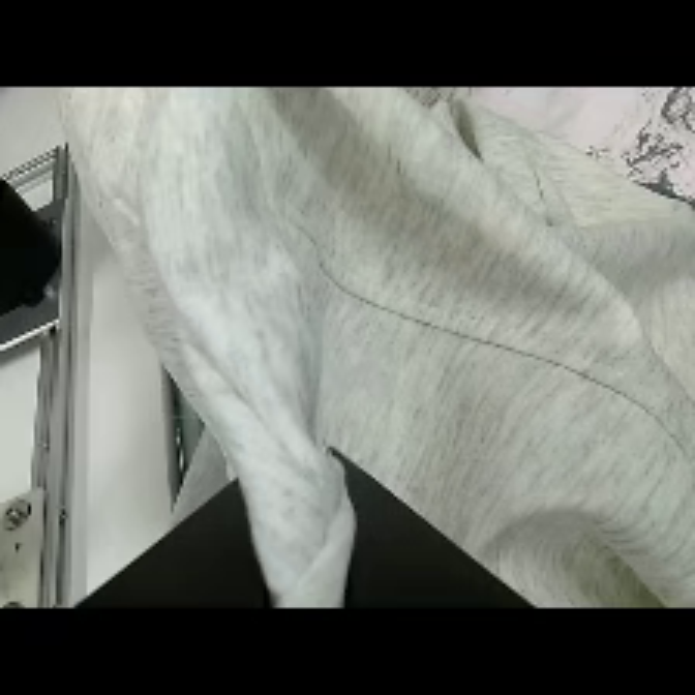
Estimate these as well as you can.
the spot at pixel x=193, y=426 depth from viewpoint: 51.8 centimetres.
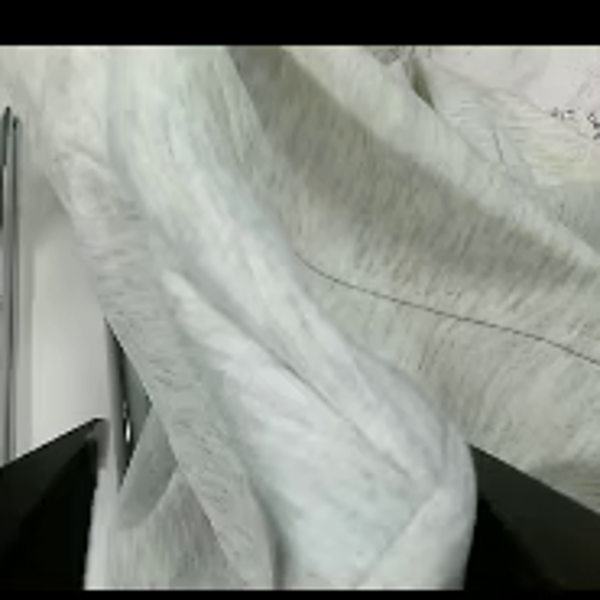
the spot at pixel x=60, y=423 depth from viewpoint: 52.6 centimetres.
